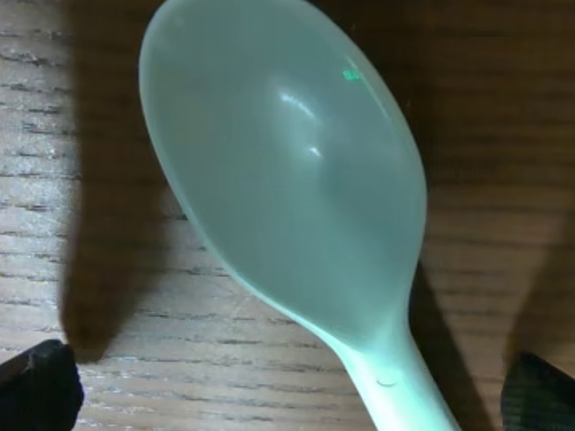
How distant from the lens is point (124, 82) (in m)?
0.07

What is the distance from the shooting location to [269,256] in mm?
79

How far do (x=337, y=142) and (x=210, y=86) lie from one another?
0.062 ft

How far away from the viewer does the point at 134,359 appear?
0.10 metres

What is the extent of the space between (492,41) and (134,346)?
8.0 cm

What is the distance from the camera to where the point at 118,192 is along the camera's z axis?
82mm

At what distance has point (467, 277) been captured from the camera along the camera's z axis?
9.0 centimetres

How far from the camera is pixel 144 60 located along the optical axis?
0.07 m

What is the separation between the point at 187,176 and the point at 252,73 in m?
0.02

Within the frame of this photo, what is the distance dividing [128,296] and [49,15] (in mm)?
48

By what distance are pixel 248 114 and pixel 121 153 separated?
0.02 m

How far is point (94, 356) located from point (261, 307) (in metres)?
0.04

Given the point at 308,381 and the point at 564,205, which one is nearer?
the point at 564,205

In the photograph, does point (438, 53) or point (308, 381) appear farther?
point (308, 381)

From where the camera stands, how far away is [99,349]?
0.327 feet

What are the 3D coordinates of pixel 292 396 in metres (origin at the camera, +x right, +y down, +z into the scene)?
(0.001, 0.036, 0.105)

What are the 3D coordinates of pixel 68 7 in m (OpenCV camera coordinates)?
(-0.029, -0.028, 0.068)

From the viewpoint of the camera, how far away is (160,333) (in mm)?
97

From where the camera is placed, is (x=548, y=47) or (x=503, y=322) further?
(x=503, y=322)

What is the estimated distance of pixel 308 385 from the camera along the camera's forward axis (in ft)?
0.34

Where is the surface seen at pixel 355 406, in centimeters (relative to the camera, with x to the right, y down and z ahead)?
(1.4, 3.8, 10.6)
